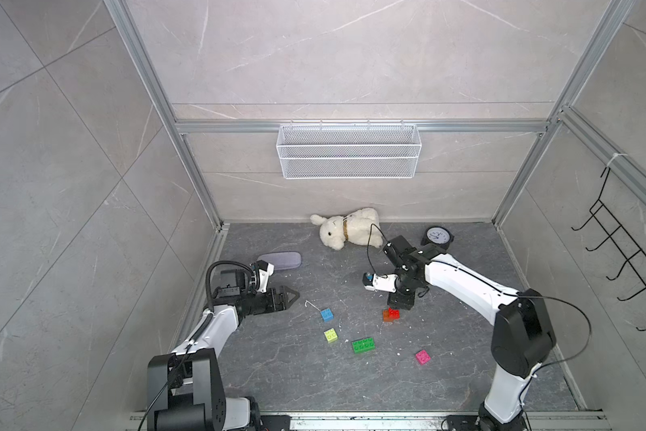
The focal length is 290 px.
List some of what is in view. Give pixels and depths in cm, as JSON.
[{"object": "lime lego brick", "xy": [331, 335], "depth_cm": 90.1}, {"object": "black round clock", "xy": [438, 239], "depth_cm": 113.4}]
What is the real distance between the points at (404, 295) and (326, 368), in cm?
31.4
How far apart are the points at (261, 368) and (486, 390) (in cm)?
64.2
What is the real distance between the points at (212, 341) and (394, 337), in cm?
57.3
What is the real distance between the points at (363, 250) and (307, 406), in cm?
57.4
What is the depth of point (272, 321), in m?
0.952
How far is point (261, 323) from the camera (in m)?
0.946
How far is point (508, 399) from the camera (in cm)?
58.7
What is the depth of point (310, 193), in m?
1.162
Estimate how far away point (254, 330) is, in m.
0.930
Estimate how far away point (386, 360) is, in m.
0.870
